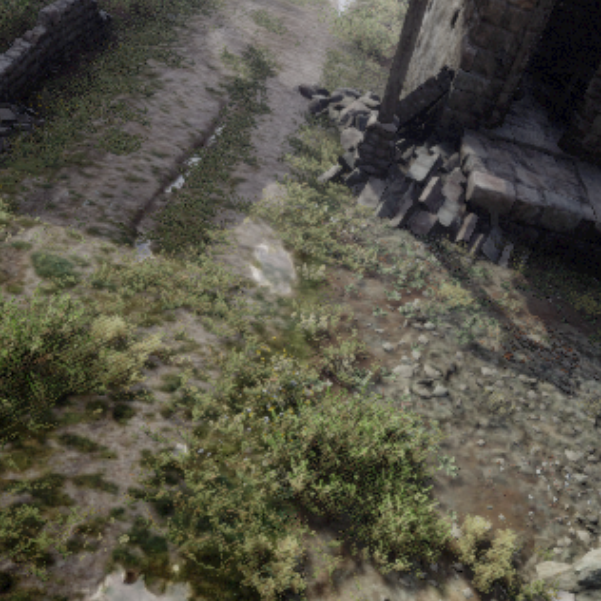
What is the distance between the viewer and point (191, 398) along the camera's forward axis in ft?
22.8

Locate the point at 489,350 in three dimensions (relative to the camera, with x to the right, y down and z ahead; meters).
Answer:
(2.92, 0.78, 9.04)

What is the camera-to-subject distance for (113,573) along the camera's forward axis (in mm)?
5147

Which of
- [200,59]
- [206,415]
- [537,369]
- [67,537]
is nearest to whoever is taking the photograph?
[67,537]

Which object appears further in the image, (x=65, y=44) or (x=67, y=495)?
(x=65, y=44)

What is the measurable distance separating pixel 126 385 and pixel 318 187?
595 cm

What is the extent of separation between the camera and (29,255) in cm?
837

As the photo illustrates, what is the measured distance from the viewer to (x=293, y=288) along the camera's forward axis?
9133 millimetres

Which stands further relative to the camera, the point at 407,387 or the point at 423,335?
the point at 423,335

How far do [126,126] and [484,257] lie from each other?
654 cm

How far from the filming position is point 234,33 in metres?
16.6

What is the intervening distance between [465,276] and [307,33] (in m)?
10.5

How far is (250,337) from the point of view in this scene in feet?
26.0

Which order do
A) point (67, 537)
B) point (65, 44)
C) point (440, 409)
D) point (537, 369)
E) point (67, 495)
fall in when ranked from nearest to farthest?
1. point (67, 537)
2. point (67, 495)
3. point (440, 409)
4. point (537, 369)
5. point (65, 44)

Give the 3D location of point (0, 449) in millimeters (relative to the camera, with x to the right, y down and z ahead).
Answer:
(-2662, 1421, 6001)

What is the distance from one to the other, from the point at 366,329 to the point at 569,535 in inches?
156

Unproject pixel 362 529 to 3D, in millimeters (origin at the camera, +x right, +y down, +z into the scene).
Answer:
(618, 2324, 5862)

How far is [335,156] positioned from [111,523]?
30.2 ft

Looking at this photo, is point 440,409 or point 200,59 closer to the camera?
point 440,409

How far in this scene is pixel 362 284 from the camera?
31.9ft

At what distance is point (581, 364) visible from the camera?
933 cm

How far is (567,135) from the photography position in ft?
43.2

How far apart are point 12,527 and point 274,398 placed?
280cm
